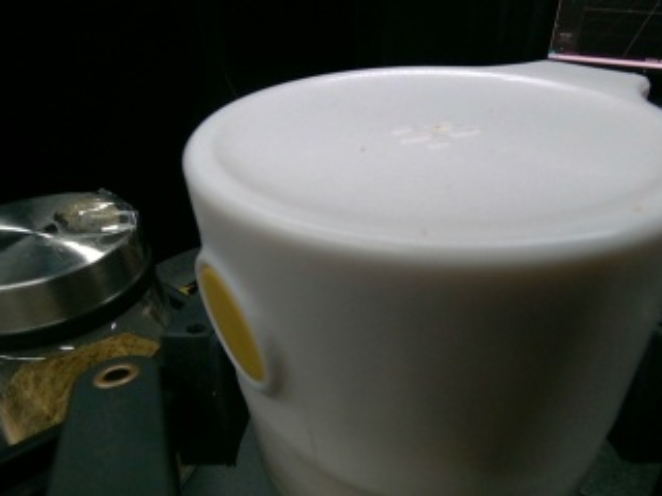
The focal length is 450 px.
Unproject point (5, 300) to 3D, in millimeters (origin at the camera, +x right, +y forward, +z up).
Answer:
(-127, 186, -21)

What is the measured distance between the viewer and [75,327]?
19.5cm

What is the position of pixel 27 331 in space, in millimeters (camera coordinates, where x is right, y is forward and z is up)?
(-121, 190, -34)

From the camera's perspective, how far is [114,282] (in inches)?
8.06

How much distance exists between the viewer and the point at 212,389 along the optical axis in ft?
0.258

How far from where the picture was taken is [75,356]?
0.197 meters

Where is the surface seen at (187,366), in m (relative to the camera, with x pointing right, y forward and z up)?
(-0.024, 0.078, -0.020)

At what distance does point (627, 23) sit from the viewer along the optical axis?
1.466m

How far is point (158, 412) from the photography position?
64 mm

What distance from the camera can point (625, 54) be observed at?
150.8 cm

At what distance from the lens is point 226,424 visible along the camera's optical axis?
0.266 ft

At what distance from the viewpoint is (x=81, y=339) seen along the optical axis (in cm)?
19.8
